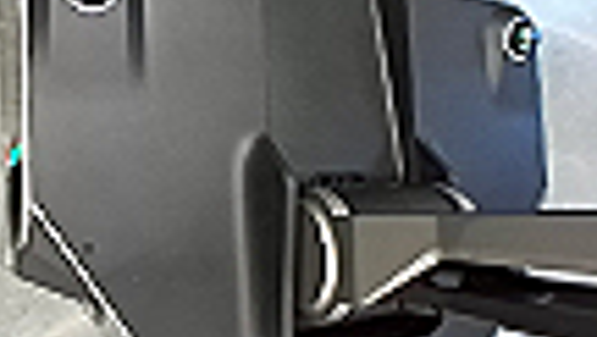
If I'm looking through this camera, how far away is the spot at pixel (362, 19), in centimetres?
Approx. 64.0 cm
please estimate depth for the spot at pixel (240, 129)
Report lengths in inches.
Approx. 19.2 in
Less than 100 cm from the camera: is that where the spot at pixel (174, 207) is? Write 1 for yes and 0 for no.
1
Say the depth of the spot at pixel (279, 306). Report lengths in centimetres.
Approx. 46.5 cm
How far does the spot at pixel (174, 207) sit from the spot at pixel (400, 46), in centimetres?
Approx. 34.6 cm
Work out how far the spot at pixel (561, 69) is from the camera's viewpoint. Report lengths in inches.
Approx. 48.9 in
